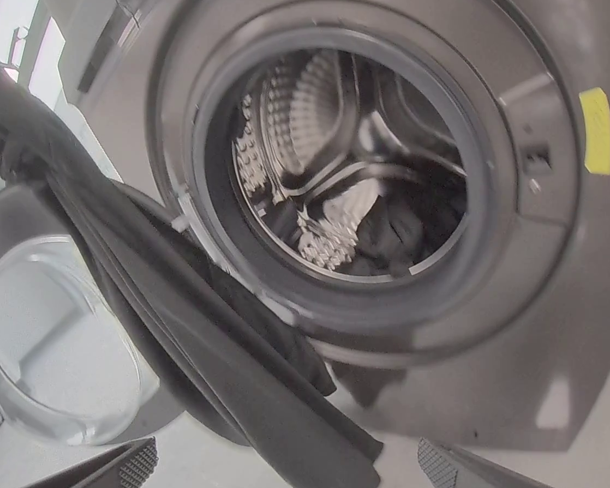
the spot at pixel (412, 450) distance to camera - 42 cm
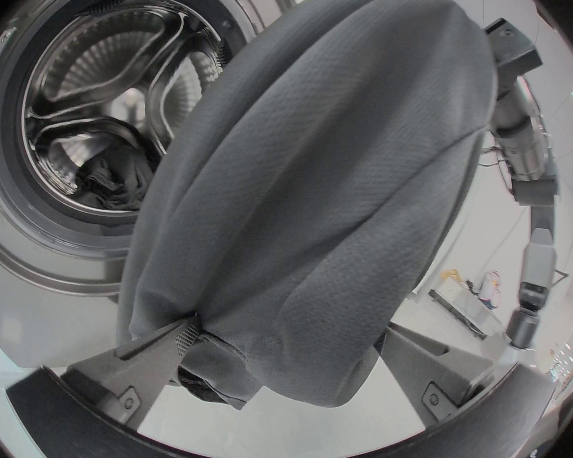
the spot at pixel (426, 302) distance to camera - 150 cm
